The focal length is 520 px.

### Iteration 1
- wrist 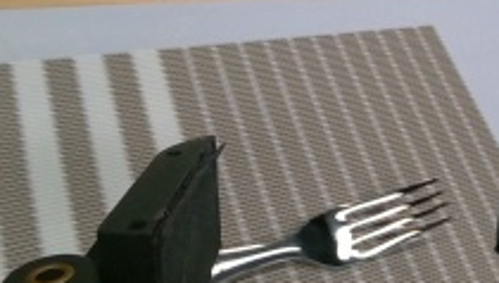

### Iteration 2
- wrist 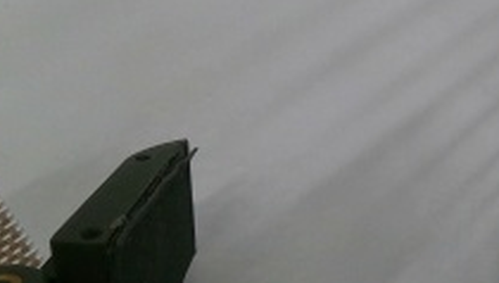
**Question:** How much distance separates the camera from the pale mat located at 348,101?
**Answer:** 13.5 cm

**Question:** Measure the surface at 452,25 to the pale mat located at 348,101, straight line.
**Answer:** 4.4 cm

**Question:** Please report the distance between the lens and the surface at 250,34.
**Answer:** 14.1 cm

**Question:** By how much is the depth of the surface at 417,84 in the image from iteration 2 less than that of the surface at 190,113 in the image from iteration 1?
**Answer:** 8.1 cm

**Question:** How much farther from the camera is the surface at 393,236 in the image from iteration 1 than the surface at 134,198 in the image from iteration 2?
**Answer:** 13.2 cm

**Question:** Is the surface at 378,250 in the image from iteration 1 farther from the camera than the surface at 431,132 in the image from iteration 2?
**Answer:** Yes

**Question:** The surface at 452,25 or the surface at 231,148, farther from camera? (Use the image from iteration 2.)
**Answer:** The surface at 452,25

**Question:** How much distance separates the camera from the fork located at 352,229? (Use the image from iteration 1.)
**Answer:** 20.8 cm

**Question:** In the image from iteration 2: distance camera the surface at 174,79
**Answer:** 13.4 cm

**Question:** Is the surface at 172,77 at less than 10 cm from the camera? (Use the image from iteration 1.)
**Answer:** No

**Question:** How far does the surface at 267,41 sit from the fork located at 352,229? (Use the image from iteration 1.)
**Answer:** 9.8 cm

